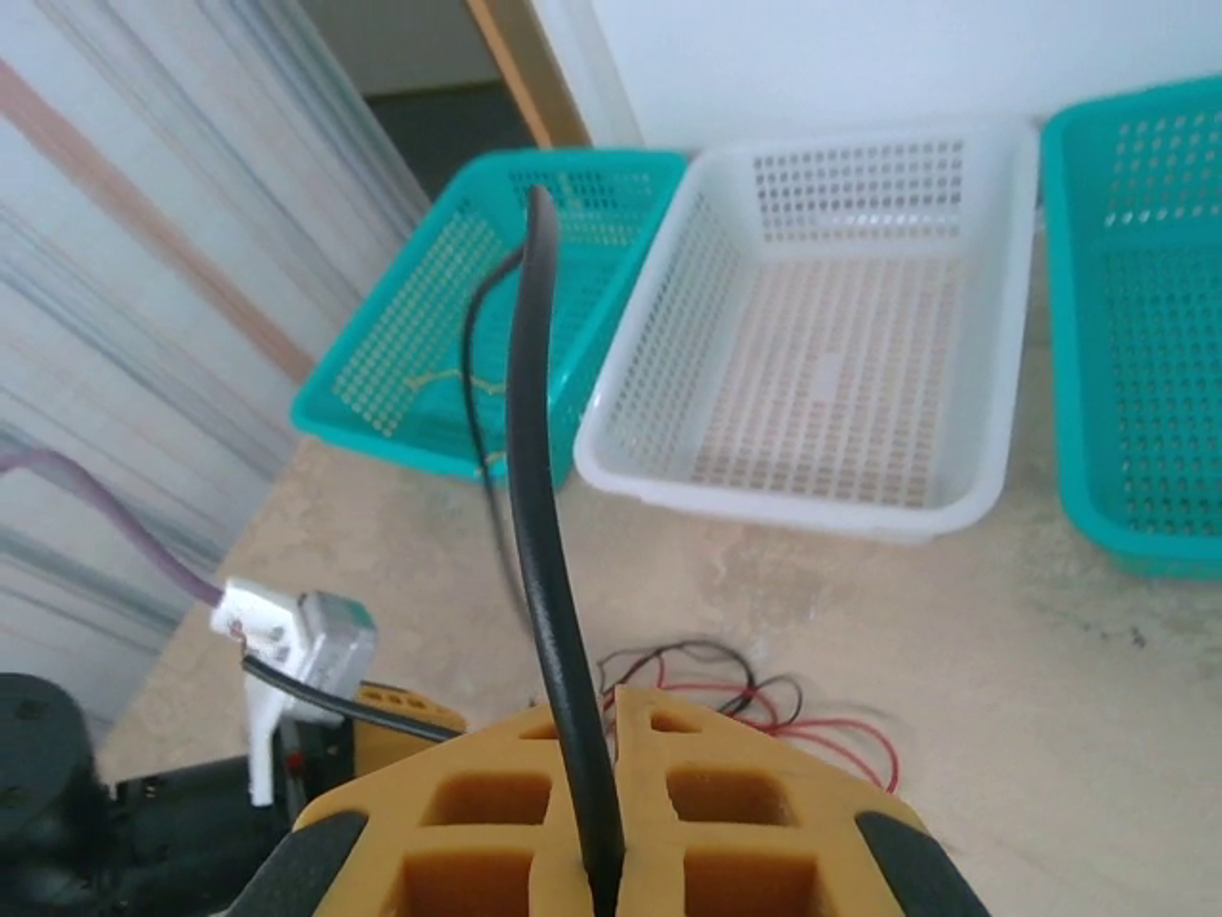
Suppose the white basket at (812, 363) and a cup placed at the exact middle of the image trade positions. Which way does the white basket at (812, 363) travel, right or left?
A) left
B) right
A) left
For someone behind the camera facing the same way, is the white basket at (812, 363) on their right-hand side?
A) no
B) yes
B) yes
